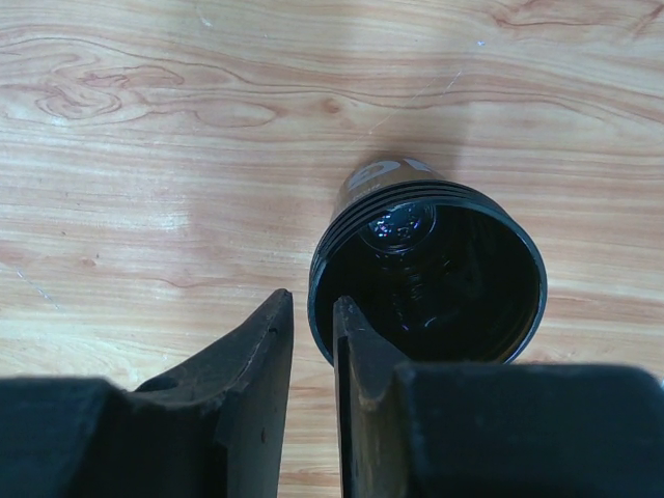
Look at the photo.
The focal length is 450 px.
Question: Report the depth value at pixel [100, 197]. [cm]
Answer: 26.4cm.

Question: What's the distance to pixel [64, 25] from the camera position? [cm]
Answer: 22.3cm.

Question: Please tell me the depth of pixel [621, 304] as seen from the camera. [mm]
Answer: 301mm.

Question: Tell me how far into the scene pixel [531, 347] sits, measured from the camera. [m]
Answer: 0.317m.

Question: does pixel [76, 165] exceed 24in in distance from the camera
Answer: No.

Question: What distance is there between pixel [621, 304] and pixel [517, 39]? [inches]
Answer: 7.6in.

